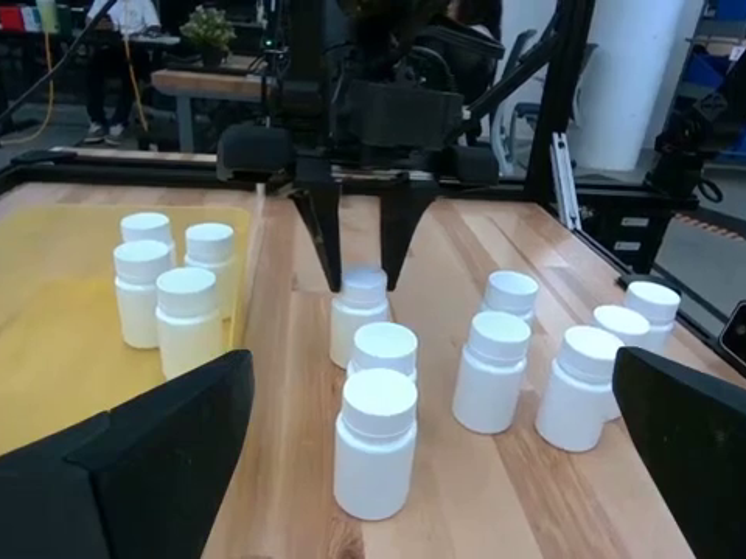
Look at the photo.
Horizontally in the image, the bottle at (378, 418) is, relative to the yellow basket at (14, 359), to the right.
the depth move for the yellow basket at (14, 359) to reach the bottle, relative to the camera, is closer
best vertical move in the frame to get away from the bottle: up
